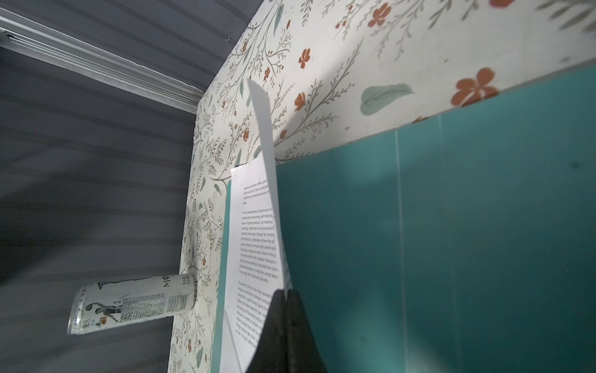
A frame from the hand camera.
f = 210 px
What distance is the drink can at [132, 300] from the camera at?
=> approximately 0.289 m
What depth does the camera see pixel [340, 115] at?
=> approximately 0.151 m
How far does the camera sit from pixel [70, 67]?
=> approximately 0.422 m
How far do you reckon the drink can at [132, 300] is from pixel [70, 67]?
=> approximately 0.455 m
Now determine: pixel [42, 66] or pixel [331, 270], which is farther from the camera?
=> pixel [42, 66]
